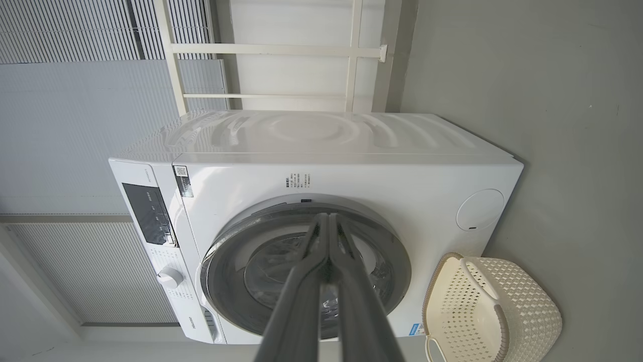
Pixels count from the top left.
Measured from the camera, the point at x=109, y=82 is 44.1 in away.
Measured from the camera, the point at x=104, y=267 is 61.6 in away.
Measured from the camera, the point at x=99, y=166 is 50.6 in away.
